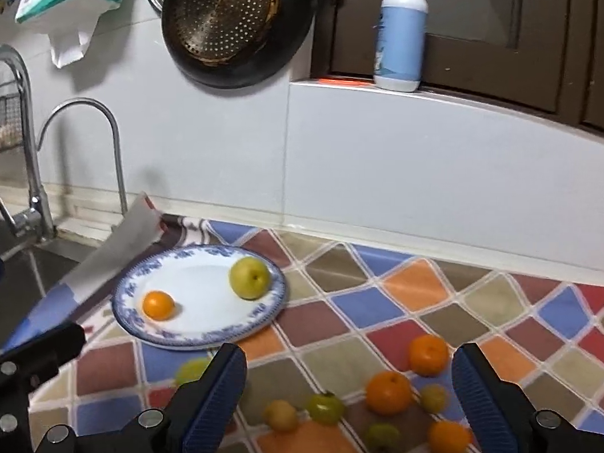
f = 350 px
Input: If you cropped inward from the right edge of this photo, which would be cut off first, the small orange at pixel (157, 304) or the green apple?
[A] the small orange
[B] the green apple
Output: B
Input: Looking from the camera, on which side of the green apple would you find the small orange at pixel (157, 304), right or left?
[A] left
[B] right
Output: A
